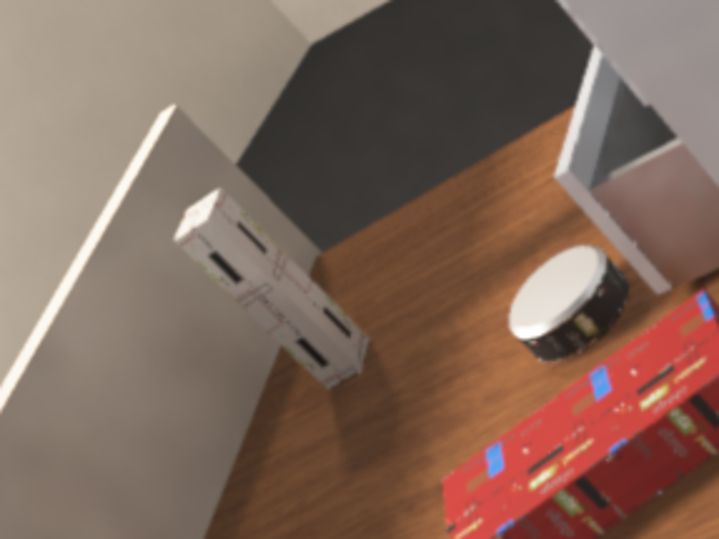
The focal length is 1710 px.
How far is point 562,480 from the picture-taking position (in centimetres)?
99.2

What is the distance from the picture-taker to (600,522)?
0.998 meters

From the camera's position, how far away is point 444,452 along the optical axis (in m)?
1.206

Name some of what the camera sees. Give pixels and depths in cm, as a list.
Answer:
- can (569, 304): 115.2 cm
- box (602, 450): 98.5 cm

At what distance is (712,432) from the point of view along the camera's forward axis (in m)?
0.971

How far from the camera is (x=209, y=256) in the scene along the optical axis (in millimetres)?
1353
